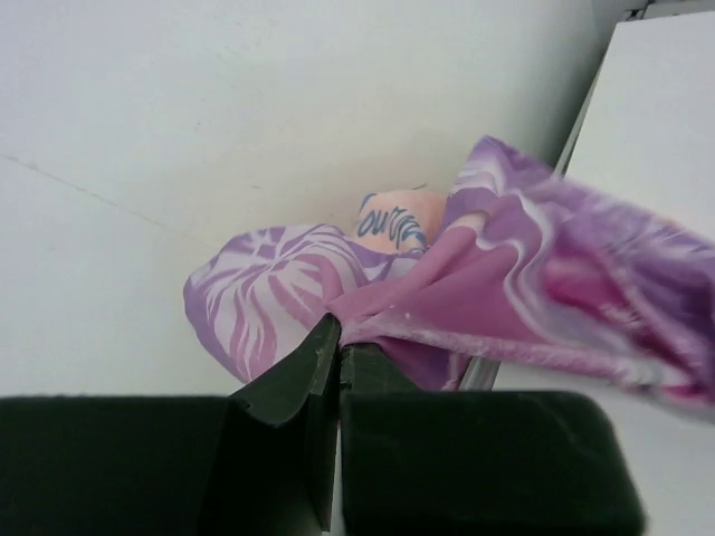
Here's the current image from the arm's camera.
I need to know which is nearer the camera, the spot at pixel (x=96, y=18) or the spot at pixel (x=467, y=22).
(A) the spot at pixel (x=467, y=22) (B) the spot at pixel (x=96, y=18)
B
Estimate the true distance between the spot at pixel (x=467, y=22) and the spot at pixel (x=638, y=130).
(A) 34.0 centimeters (B) 48.6 centimeters (C) 69.6 centimeters (D) 23.8 centimeters
D
Is the spot at pixel (x=451, y=121) farther from the camera than the spot at pixel (x=96, y=179)?
(A) No (B) Yes
B
Looking at this photo, would you say the spot at pixel (x=638, y=130) is nearer to the camera than the spot at pixel (x=687, y=430)?
(A) No (B) Yes
A
I'm checking: the spot at pixel (x=96, y=77) further than 40 centimeters from the camera?
(A) No (B) Yes
A
